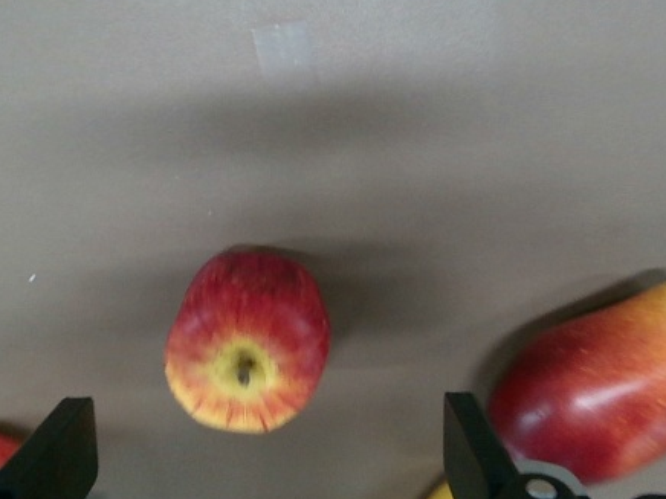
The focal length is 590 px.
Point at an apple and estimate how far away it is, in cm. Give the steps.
Location: (248, 338)
Opposite edges: (215, 426), (285, 258)
Apparent span = √((285 - 215)² + (426 - 258)²) = 182 px
Real span ≈ 7.3 cm
Depth = focal length · real span / apparent span = 590 · 7.3 / 182 = 23.7 cm
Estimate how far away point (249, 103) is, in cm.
26.5
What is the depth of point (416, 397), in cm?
30.2
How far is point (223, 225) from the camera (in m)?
0.280
